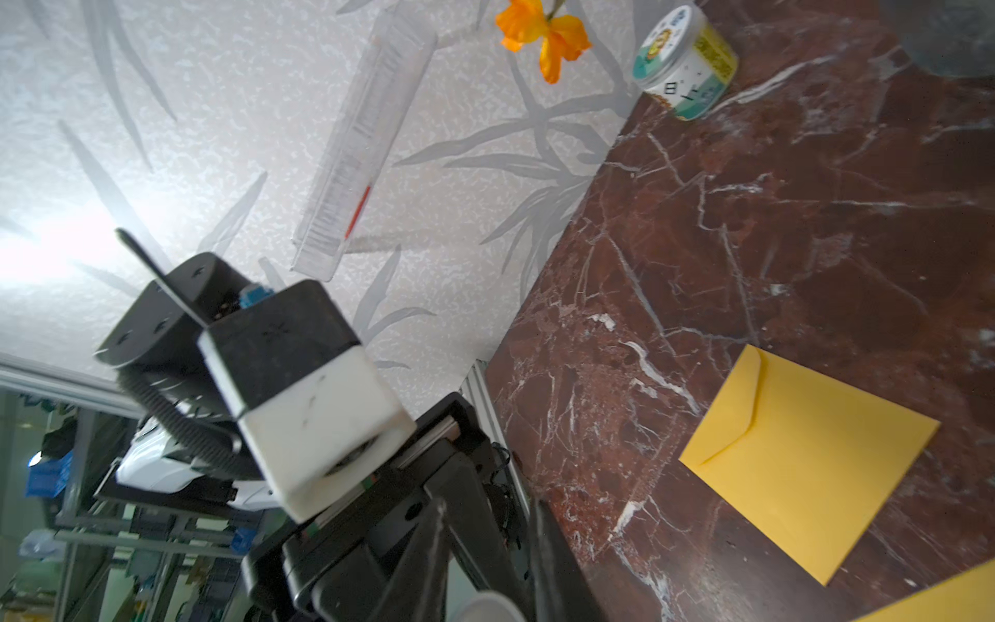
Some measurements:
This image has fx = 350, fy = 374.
forward reach from the fingertips to the yellow envelope at <803, 448> = 115 mm
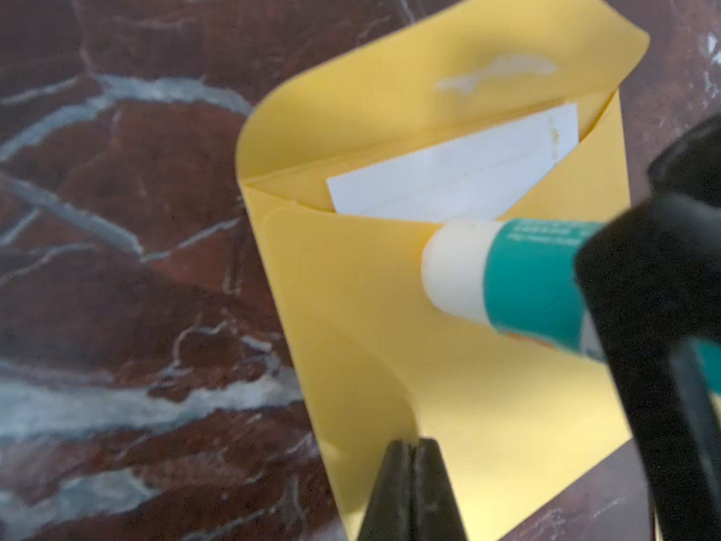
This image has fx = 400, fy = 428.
forward reach from the fingertips to the envelope at <409, 373> = 10 mm
